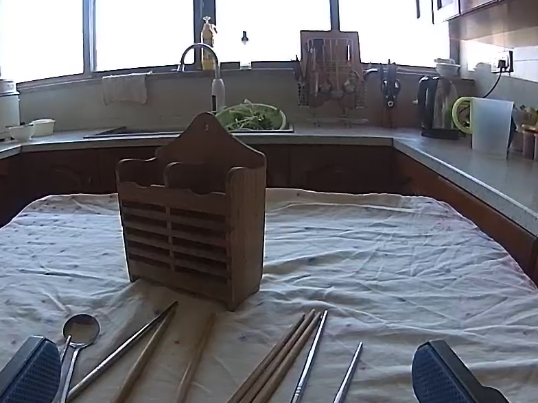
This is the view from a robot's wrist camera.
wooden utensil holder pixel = (192,208)
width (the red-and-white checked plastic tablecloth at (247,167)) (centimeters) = no red-and-white checked plastic tablecloth in this image
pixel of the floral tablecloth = (396,269)
